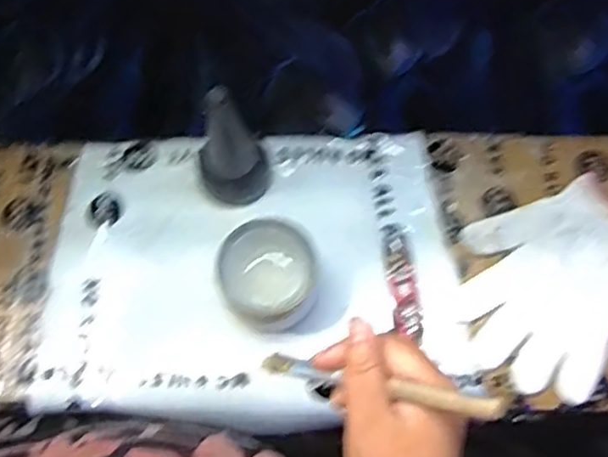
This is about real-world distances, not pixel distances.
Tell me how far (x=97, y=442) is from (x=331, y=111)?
35.7 centimetres

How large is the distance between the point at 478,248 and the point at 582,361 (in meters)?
0.122

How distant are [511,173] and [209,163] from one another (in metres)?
0.281

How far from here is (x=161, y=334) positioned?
56.4 cm

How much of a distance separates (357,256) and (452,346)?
0.109 m

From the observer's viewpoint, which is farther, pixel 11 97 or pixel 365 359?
pixel 11 97

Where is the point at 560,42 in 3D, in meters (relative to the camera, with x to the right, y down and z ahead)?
(0.273, -0.197, 0.692)

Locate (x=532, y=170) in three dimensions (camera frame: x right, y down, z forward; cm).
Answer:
(21.5, -5.5, 62.3)

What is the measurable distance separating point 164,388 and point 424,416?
26.2cm

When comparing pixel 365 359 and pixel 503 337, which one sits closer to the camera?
pixel 365 359

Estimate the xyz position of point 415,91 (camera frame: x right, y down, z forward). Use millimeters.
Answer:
(117, -143, 681)

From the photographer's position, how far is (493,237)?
0.596 metres

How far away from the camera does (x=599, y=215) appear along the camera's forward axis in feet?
1.954

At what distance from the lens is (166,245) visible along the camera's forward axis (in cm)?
59.1

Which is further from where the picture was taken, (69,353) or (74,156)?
(74,156)

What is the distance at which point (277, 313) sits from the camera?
1.785 ft

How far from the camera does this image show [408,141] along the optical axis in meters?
0.629

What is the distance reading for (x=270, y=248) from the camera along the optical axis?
553 mm

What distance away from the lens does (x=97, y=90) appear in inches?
26.99

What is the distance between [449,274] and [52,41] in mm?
466

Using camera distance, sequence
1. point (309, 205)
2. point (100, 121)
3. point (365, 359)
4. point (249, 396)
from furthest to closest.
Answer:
point (100, 121), point (309, 205), point (249, 396), point (365, 359)

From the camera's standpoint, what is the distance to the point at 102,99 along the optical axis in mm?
683

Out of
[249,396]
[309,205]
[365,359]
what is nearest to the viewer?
[365,359]
